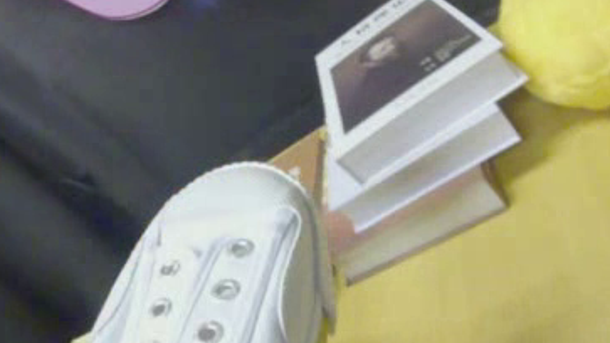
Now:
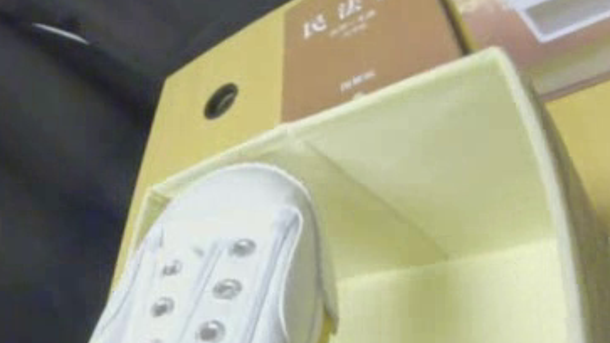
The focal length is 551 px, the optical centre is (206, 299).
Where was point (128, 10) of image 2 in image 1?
[130, 173]
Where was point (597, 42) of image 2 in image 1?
[401, 220]
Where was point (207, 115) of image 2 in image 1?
hidden
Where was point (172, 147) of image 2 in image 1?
hidden
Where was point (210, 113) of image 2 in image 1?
hidden
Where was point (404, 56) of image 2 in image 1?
hidden
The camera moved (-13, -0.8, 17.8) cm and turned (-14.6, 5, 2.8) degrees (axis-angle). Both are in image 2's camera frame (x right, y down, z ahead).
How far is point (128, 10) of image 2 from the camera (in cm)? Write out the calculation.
Same point in image 1: (130, 173)
Lens distortion: too large to triangulate
Depth by eye ≈ 83.0 cm
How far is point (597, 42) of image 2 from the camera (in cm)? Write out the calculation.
Same point in image 1: (401, 220)
Lens distortion: too large to triangulate
Depth by eye ≈ 25.0 cm
